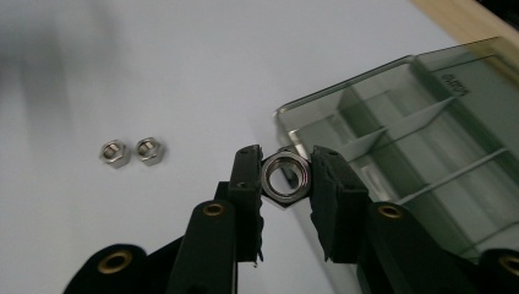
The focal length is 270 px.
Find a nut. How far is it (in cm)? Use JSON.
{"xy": [114, 156], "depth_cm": 22.9}
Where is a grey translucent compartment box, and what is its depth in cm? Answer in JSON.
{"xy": [419, 119], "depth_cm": 20.9}
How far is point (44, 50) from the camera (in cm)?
30.6
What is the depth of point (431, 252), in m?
0.053
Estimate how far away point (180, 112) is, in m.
0.255
